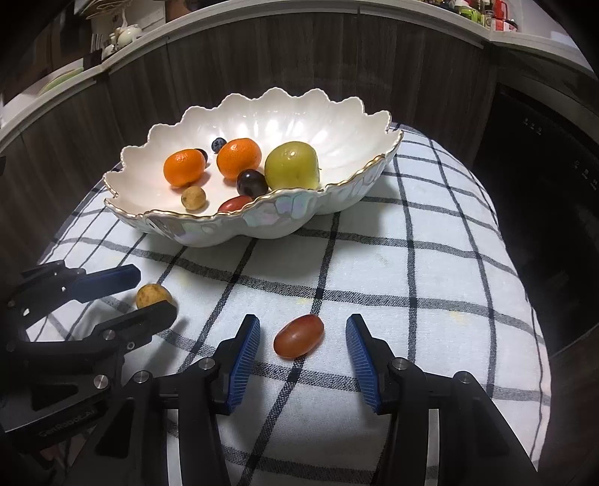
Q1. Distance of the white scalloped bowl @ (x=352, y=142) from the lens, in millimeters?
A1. Estimated at 225 mm.

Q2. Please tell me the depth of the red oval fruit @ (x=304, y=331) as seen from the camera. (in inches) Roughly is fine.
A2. I'd estimate 4 in.

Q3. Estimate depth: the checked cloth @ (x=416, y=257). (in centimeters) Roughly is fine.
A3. Roughly 16 cm.

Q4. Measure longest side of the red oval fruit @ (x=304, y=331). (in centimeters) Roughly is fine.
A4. It comes to about 3 cm.

